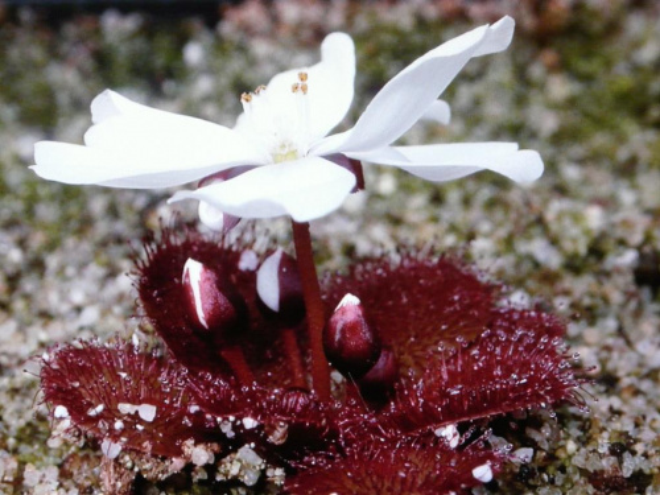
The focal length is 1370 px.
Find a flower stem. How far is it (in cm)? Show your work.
Pixel: (312, 309)
Edge pixels: (301, 223), (325, 399)
Apparent span = sqrt((325 - 301)^2 + (399 - 223)^2) = 178 px
Real span: about 1.1 cm
Depth = focal length * real span / apparent span = 1370 * 1.1 / 178 = 8.5 cm
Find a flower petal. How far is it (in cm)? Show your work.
Pixel: (144, 149)
Edge pixels: (36, 152), (258, 149)
Apparent span = sqrt((258 - 36)^2 + (152 - 149)^2) = 222 px
Real span: about 1.3 cm
Depth = focal length * real span / apparent span = 1370 * 1.3 / 222 = 8.0 cm
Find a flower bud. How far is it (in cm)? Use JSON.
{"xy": [351, 338], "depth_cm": 8.2}
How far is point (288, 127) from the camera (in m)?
0.086
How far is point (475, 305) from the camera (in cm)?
9.2
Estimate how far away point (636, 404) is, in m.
0.100
